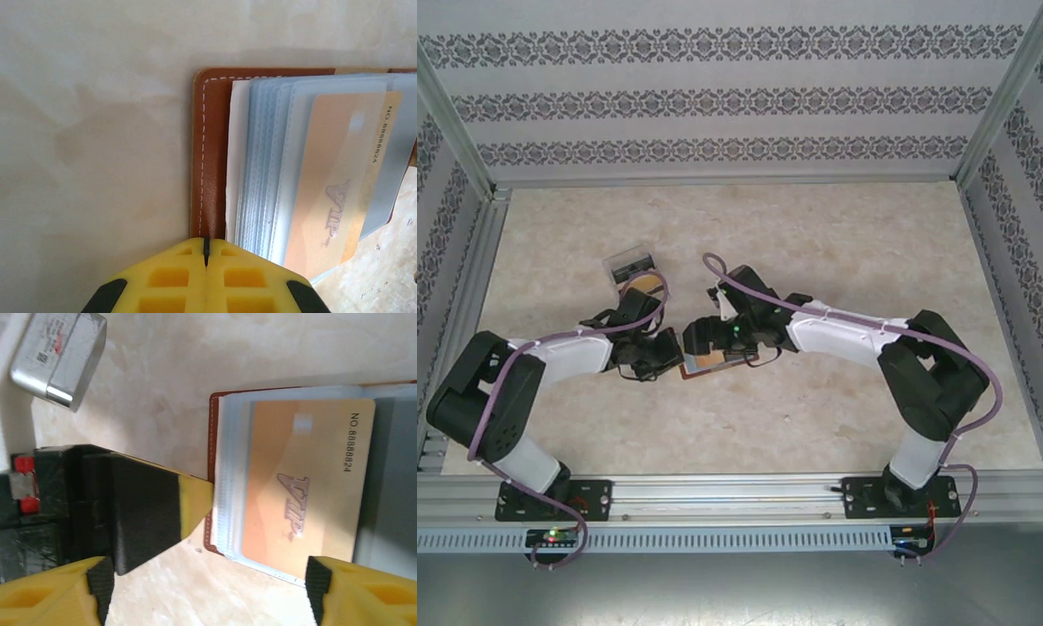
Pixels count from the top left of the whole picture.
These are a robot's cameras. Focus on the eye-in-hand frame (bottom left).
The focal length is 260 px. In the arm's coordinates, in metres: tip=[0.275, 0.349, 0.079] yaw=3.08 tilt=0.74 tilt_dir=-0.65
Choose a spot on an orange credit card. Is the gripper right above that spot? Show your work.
Orange credit card: pixel (306, 476)
Where the gripper would land: (266, 535)
Offset right in the picture: about 0.020 m
Offset up in the picture: about 0.032 m
Picture right, in the arm's axes = (cos(yaw), sin(yaw)) = (cos(3.08), sin(3.08)) = (-0.998, 0.062)
Picture up, in the arm's axes = (-sin(yaw), cos(yaw)) = (-0.062, -0.998)
Move = offset right * picture right + offset up * picture up = 0.020 * (-0.998, 0.062) + 0.032 * (-0.062, -0.998) = (-0.022, -0.031) m
New position = tip + move = (0.275, 0.349) + (-0.022, -0.031) = (0.253, 0.318) m
Length of the move = sqrt((-0.022)^2 + (-0.031)^2) = 0.038 m
Lined up (within 0.02 m)? 0.038 >= 0.02, so no
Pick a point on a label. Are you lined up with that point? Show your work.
Label: pixel (52, 344)
Where the gripper would land: (266, 535)
Offset right in the picture: about -0.062 m
Offset up in the picture: about 0.087 m
Picture right, in the arm's axes = (cos(yaw), sin(yaw)) = (cos(3.08), sin(3.08)) = (-0.998, 0.062)
Picture up, in the arm's axes = (-sin(yaw), cos(yaw)) = (-0.062, -0.998)
Move = offset right * picture right + offset up * picture up = -0.062 * (-0.998, 0.062) + 0.087 * (-0.062, -0.998) = (0.056, -0.091) m
New position = tip + move = (0.275, 0.349) + (0.056, -0.091) = (0.331, 0.258) m
Length of the move = sqrt(0.056^2 + (-0.091)^2) = 0.107 m
Lined up (within 0.02 m)? 0.107 >= 0.02, so no
